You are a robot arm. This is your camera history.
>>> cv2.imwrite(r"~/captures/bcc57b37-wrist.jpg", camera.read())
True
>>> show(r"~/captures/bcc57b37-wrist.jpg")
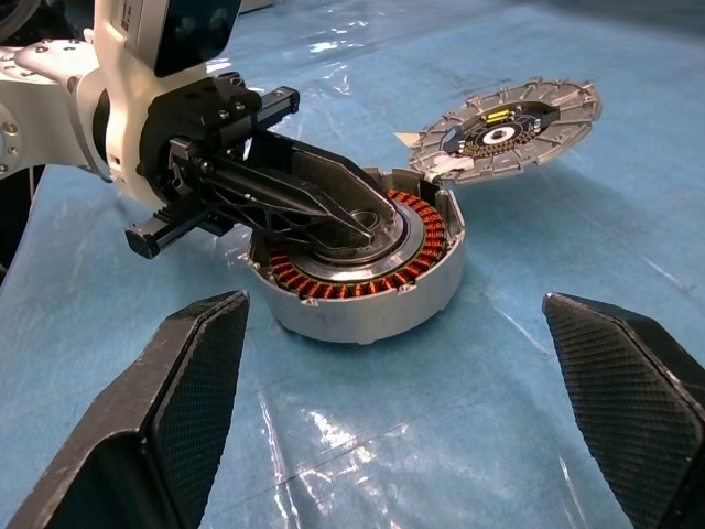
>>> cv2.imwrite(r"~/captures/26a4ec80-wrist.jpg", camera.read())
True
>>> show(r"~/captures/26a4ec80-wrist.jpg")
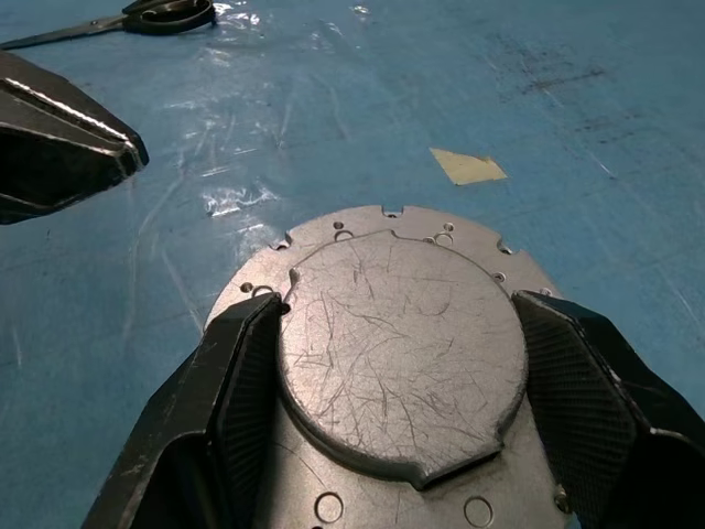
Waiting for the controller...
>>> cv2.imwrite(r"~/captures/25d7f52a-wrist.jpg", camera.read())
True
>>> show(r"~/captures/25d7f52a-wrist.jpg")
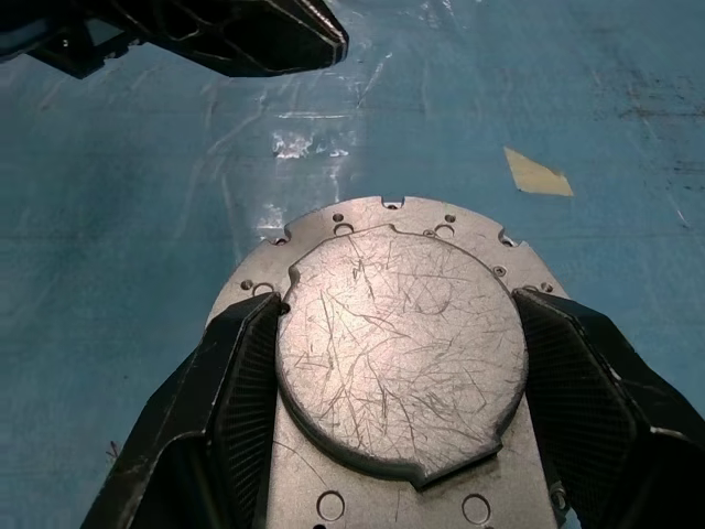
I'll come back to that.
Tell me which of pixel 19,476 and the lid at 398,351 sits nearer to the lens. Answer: lid at 398,351
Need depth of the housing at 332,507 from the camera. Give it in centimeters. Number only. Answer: 7.4
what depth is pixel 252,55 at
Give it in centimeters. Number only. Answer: 9.5
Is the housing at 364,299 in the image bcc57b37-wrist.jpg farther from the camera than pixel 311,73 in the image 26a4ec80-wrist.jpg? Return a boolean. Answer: False
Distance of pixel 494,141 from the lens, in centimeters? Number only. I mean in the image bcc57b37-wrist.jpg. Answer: 21.5
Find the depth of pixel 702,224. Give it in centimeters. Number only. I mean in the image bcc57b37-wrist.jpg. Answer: 19.9
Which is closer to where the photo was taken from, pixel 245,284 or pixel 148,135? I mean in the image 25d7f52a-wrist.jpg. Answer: pixel 245,284
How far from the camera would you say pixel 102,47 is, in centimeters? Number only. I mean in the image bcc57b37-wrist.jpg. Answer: 15.8
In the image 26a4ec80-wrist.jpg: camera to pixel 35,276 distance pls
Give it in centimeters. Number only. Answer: 16.9
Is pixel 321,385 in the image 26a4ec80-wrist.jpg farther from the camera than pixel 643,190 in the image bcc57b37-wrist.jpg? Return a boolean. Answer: False
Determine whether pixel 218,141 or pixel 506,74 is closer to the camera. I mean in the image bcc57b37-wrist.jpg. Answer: pixel 218,141
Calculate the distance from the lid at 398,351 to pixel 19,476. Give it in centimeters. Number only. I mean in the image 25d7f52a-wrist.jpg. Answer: 11.1
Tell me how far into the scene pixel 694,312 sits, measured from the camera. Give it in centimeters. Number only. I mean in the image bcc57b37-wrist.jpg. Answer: 16.5
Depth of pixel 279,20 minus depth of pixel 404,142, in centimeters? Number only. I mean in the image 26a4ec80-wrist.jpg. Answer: 8.5
